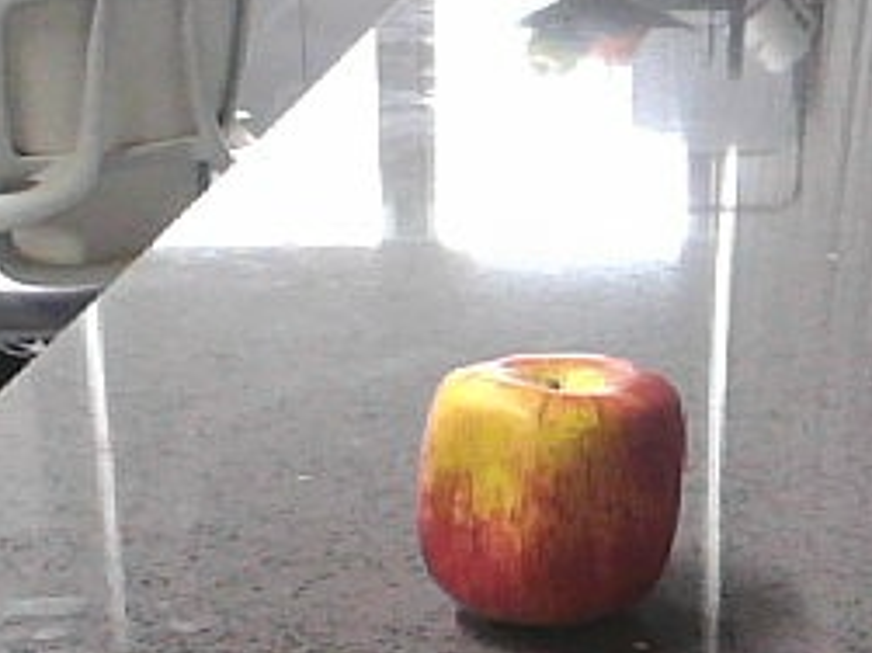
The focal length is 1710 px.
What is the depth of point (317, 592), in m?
0.464
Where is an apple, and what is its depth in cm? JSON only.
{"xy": [550, 463], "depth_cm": 40.8}
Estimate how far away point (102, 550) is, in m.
0.497
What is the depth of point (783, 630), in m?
0.436
